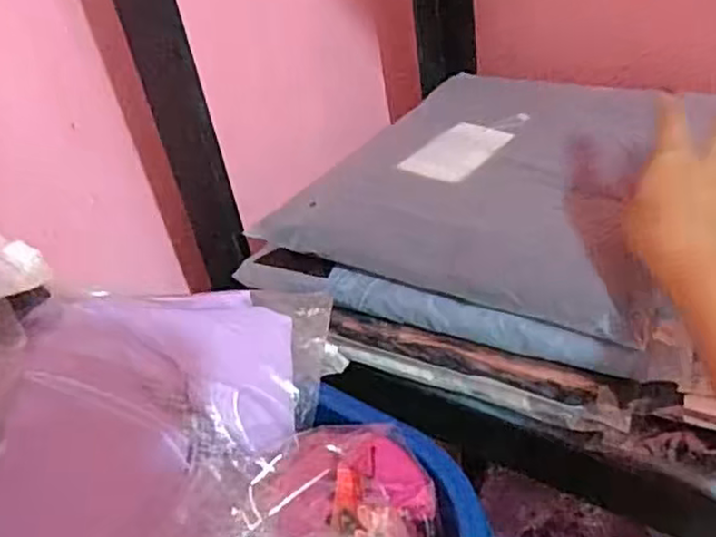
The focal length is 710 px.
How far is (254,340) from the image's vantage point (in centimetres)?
41.3

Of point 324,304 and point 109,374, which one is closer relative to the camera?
point 109,374

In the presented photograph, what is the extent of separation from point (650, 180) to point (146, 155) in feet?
1.36

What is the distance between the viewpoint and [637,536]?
1.09 meters

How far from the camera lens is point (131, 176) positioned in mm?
614

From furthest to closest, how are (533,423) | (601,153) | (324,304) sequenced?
(601,153), (533,423), (324,304)

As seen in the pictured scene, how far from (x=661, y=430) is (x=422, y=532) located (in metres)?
0.18

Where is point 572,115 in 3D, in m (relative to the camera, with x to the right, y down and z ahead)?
(0.186, -0.133, 0.603)

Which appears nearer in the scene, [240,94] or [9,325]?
[9,325]

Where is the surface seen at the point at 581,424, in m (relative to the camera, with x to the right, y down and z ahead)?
(0.144, 0.101, 0.450)

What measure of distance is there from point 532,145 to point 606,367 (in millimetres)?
220

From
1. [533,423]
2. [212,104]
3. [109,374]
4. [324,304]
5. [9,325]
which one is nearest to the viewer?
[9,325]

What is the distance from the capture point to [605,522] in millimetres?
1109

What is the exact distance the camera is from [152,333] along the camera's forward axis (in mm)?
403

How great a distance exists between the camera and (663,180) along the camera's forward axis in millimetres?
412

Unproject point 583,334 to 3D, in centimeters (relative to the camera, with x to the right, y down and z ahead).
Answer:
(13.7, 4.0, 42.3)

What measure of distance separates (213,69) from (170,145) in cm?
20.8

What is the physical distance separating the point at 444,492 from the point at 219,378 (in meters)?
0.14

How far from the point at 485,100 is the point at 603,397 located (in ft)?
1.07

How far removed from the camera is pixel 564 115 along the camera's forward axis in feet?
1.99

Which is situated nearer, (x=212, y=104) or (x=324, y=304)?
(x=324, y=304)

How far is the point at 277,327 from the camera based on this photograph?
0.42 meters

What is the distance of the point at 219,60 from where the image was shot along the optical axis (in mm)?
708
